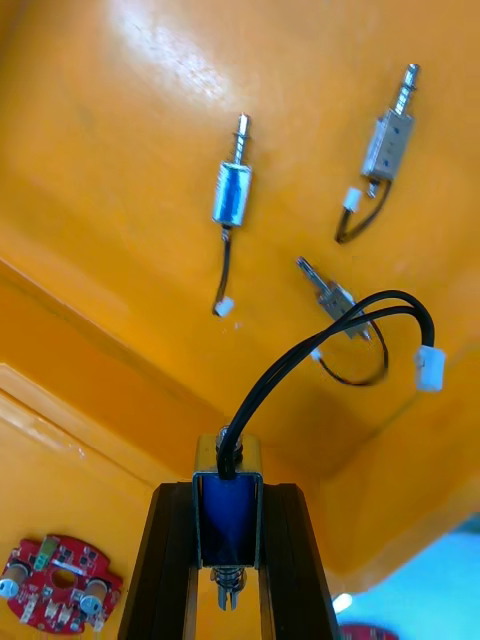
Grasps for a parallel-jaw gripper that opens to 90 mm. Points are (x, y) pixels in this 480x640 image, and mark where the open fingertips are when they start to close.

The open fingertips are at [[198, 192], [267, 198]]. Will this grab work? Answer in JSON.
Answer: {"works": true}

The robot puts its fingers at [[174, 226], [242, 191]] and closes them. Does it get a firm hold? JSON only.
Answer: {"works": false, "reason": "finger_hits_object"}

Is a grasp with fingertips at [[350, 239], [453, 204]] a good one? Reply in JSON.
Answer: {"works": false, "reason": "misses"}

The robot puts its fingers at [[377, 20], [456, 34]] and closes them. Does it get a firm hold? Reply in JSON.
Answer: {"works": false, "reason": "misses"}

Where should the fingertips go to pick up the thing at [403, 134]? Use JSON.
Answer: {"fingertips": [[354, 124], [424, 143]]}

